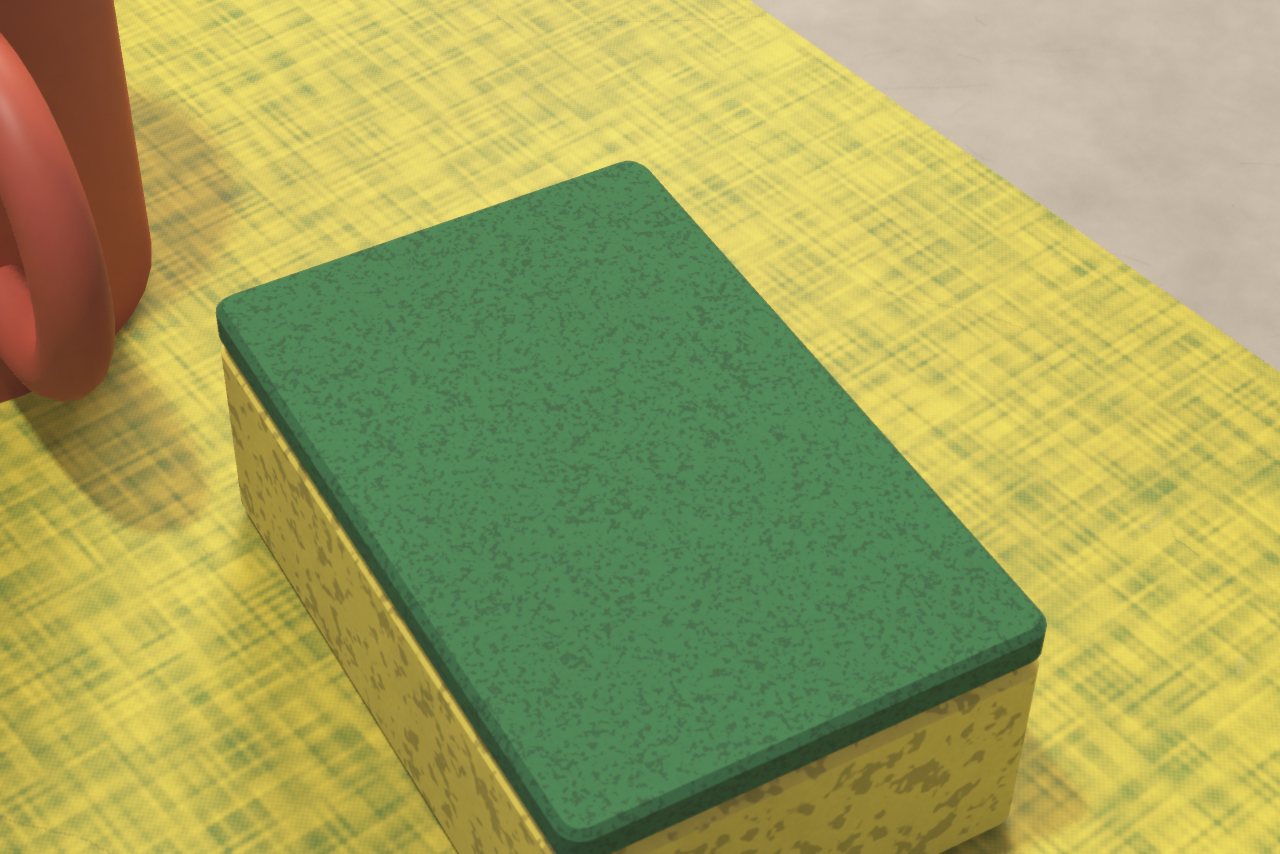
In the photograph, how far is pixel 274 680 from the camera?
13.06 inches

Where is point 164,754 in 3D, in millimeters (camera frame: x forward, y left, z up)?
(323, 61, -42)

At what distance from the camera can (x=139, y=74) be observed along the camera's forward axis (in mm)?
424

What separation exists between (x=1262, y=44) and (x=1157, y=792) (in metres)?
1.224

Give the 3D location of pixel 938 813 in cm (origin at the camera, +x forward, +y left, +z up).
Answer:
(30.5, -3.6, -4.7)

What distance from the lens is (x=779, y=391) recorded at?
1.040 ft

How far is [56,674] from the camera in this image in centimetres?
33.2

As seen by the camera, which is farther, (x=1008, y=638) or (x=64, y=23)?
(x=64, y=23)

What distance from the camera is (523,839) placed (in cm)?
28.2

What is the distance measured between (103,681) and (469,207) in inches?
4.20

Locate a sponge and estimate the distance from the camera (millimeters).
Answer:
[621, 544], 298 millimeters

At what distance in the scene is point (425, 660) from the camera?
29.5 centimetres

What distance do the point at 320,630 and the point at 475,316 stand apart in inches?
1.86

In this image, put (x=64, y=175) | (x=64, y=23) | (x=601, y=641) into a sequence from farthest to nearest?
1. (x=64, y=23)
2. (x=64, y=175)
3. (x=601, y=641)

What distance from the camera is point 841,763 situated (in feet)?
0.937

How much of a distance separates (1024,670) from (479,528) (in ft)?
0.217

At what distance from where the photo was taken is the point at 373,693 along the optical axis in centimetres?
32.1

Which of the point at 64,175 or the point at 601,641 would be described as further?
the point at 64,175
